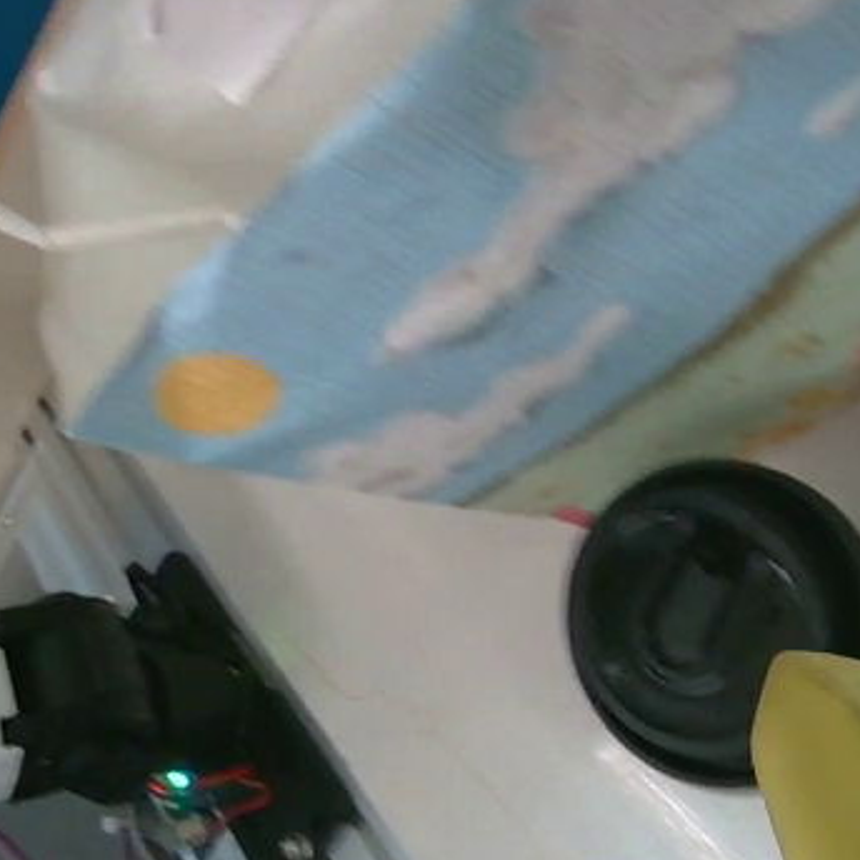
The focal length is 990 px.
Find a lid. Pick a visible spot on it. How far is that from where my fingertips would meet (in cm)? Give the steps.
Where the fingertips would meet: pixel (314, 701), depth ≈ 9.4 cm
Lid: pixel (718, 568), depth ≈ 25.7 cm
Ahead = object depth − fingertip depth = 25.7 − 9.4 = 16.3 cm
Right of the fingertips ≈ 10.9 cm
Down from the fingertips ≈ 2.4 cm
Total distance = √(ahead² + right² + down²) = √(16.3² + 10.9² + 2.4²) = 19.8 cm
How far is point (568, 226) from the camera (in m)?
0.212
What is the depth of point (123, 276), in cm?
23.6
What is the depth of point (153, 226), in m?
0.218
